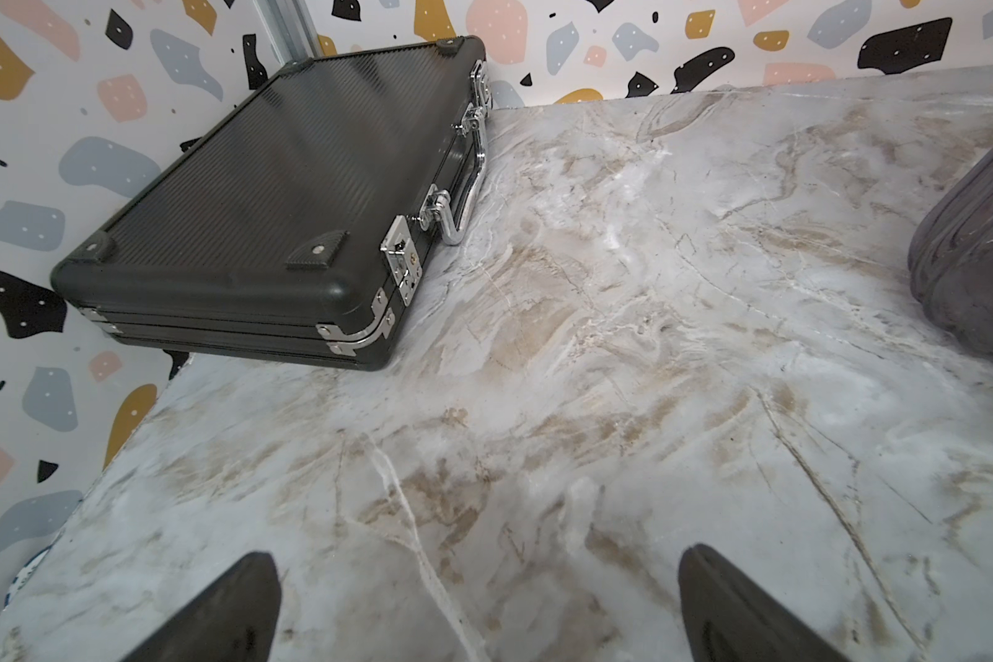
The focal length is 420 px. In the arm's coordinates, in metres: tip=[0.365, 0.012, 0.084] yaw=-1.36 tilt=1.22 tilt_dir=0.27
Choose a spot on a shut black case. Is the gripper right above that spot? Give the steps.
Shut black case: at (287, 203)
Going straight down, the gripper lands at: (510, 632)
Offset right in the picture ≈ -0.114 m
Offset up in the picture ≈ 0.189 m
Picture right, in the arm's axes = (cos(yaw), sin(yaw)) = (cos(-1.36), sin(-1.36)) = (0.209, -0.978)
Picture up, in the arm's axes = (-sin(yaw), cos(yaw)) = (0.978, 0.209)
Move = offset right × picture right + offset up × picture up = -0.114 × (0.209, -0.978) + 0.189 × (0.978, 0.209) = (0.161, 0.151) m
New position = tip + move = (0.365, 0.012) + (0.161, 0.151) = (0.526, 0.163) m
Length of the move = √(0.161² + 0.151²) = 0.221 m
Lined up (within 0.02 m)? 0.221 ≥ 0.02, so no
